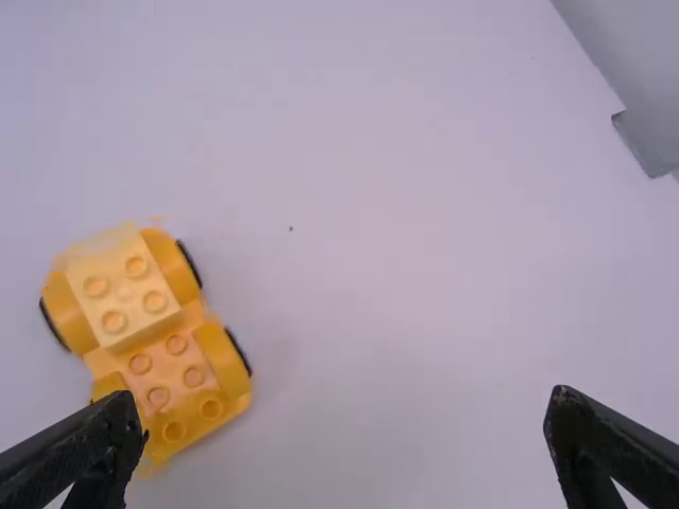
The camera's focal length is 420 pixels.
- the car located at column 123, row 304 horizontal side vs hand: left
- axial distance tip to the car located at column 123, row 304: 6.6cm
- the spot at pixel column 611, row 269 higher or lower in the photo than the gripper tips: higher
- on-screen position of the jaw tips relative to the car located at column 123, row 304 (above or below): below
